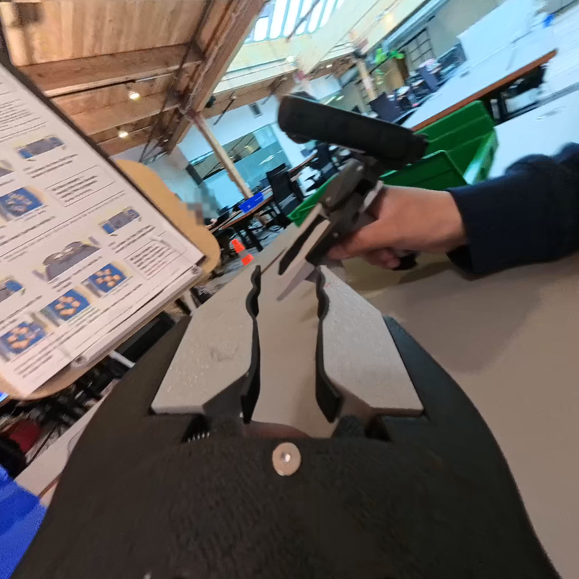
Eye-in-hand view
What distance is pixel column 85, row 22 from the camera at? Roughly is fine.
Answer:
It's 286 cm away.
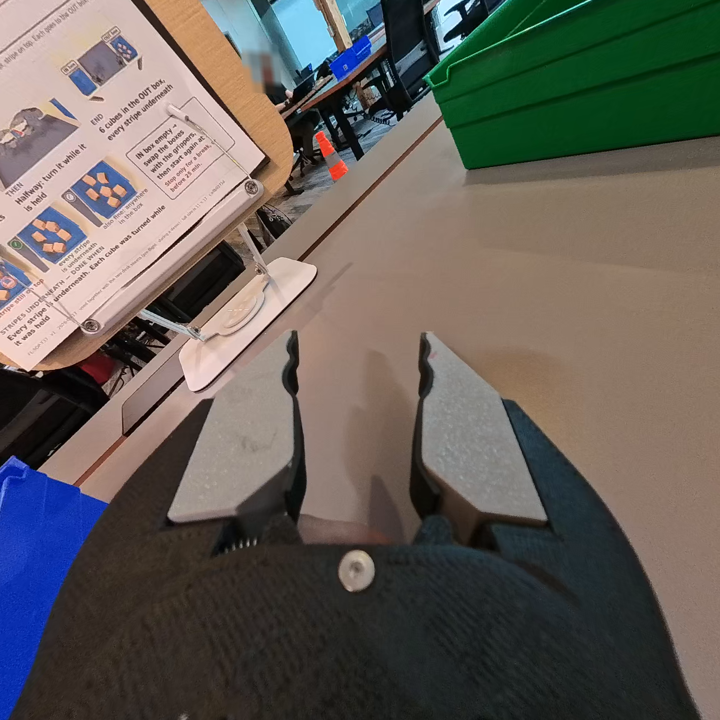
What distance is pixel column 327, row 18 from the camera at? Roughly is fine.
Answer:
It's 444 cm away.
